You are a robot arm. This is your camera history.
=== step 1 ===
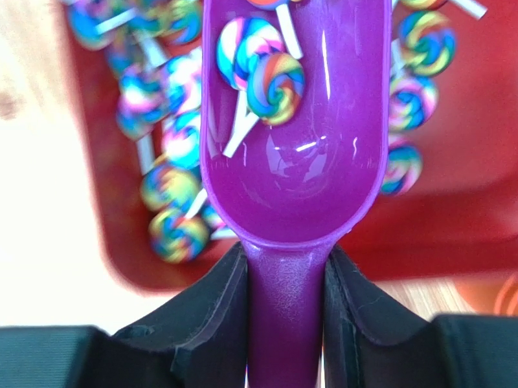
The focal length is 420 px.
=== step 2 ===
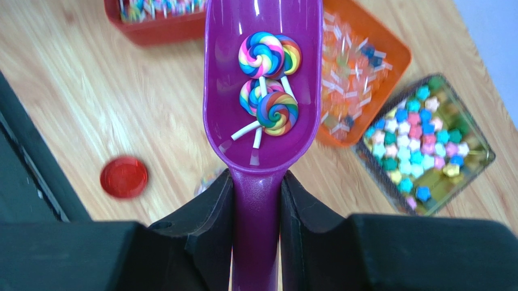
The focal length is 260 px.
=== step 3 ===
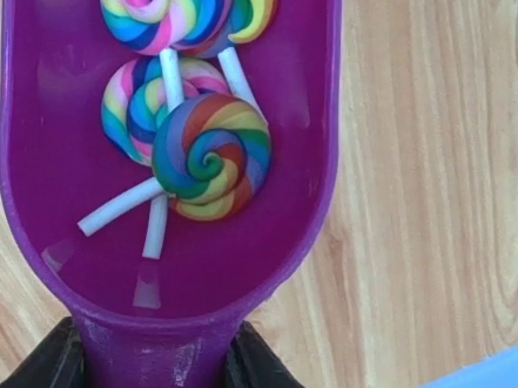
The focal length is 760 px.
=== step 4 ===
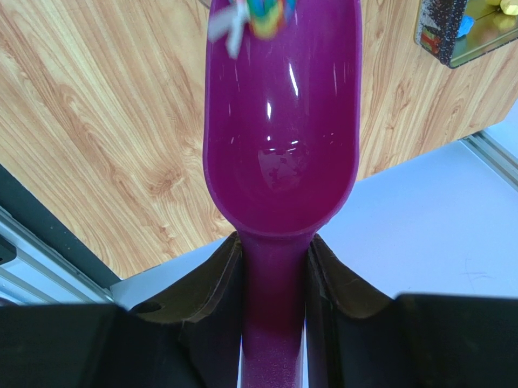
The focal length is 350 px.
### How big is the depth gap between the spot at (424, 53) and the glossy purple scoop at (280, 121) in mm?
283 millimetres

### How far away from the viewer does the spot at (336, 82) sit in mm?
114 millimetres

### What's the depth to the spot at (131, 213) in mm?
403 millimetres

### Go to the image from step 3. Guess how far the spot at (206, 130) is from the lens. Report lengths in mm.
121 millimetres

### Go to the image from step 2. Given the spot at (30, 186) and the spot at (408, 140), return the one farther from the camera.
The spot at (408, 140)

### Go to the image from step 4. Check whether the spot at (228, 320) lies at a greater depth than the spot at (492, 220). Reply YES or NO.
NO

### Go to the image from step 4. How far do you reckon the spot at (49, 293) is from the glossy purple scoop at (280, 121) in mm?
455 millimetres

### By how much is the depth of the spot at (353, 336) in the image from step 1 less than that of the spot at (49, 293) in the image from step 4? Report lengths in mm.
379 millimetres

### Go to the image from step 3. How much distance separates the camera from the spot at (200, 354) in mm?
116 millimetres

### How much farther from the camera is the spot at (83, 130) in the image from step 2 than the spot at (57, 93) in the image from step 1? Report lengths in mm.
136 millimetres

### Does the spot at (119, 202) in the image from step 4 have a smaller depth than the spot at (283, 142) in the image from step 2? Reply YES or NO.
NO

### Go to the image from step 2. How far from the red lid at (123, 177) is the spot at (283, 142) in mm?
333 millimetres

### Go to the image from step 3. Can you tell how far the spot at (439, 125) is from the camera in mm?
418 millimetres

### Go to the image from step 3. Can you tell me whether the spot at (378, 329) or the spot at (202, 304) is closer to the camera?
The spot at (202, 304)

